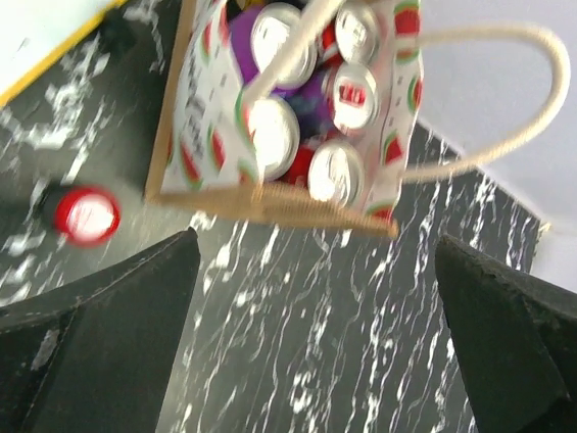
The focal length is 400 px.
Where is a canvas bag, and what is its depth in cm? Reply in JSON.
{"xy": [205, 100], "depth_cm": 24.8}
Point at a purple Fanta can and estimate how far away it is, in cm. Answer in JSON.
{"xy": [259, 30], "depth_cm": 26.4}
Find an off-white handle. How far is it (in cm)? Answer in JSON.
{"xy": [529, 34], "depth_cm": 26.5}
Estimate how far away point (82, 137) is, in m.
0.301
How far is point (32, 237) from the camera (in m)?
0.284
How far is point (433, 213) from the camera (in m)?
0.596
